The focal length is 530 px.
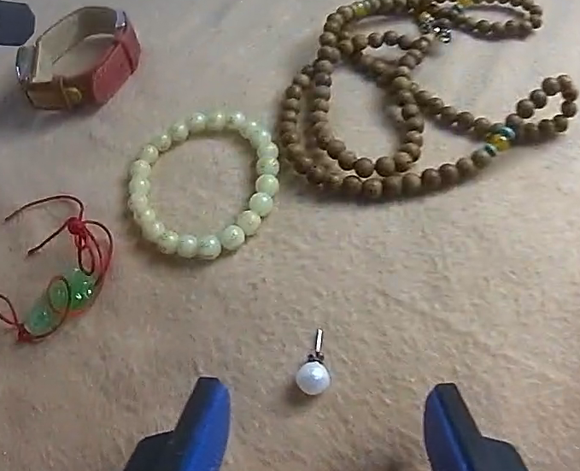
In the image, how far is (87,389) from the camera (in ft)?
0.496

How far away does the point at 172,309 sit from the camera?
0.161 metres

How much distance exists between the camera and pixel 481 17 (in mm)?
217

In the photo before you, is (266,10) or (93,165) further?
(266,10)

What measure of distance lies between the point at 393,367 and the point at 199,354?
0.186 feet

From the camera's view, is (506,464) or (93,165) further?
(93,165)

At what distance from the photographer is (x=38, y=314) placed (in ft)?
0.546

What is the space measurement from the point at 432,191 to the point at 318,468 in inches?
3.72

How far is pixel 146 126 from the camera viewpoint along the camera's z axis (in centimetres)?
20.4

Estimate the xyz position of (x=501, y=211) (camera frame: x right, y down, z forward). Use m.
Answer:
(0.068, -0.008, 0.161)

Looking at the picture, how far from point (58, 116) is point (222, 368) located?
144 mm

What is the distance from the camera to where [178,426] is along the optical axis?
0.317ft

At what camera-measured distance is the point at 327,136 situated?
0.589 ft

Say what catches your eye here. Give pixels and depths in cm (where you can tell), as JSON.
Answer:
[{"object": "pearl earring", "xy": [314, 375], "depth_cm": 13.7}, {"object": "pale bead bracelet", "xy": [202, 185]}, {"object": "red-cord green charm", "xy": [61, 292]}, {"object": "long brown bead necklace", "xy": [402, 104]}]

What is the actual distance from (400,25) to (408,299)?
133mm

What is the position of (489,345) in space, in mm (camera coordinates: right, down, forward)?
(56, 31, 139)

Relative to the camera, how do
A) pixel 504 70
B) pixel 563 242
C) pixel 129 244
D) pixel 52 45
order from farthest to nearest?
pixel 52 45, pixel 504 70, pixel 129 244, pixel 563 242

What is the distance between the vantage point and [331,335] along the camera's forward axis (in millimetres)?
148
